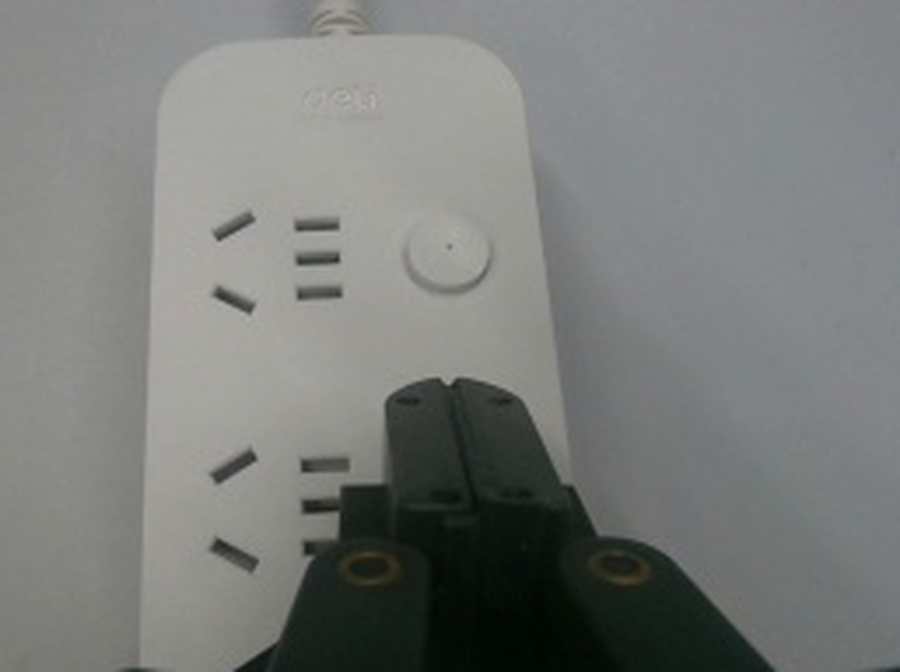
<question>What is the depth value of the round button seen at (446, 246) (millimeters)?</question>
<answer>128 mm</answer>
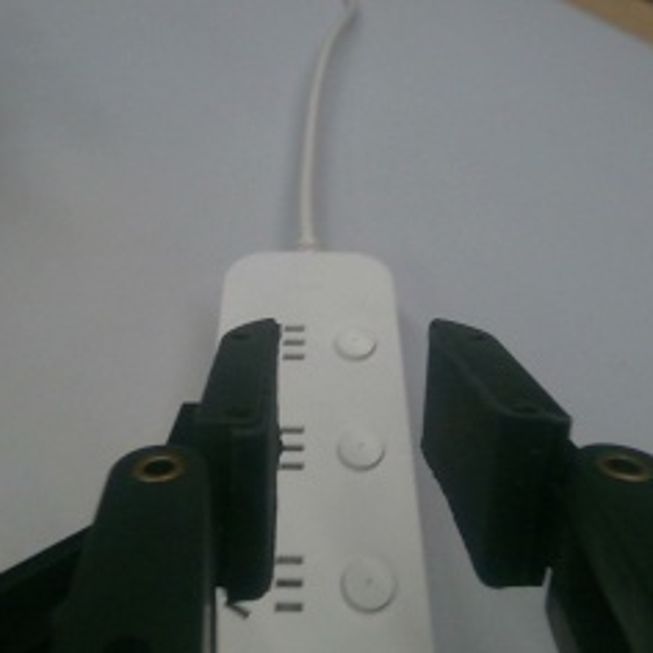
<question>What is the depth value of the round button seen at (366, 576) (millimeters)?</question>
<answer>168 mm</answer>
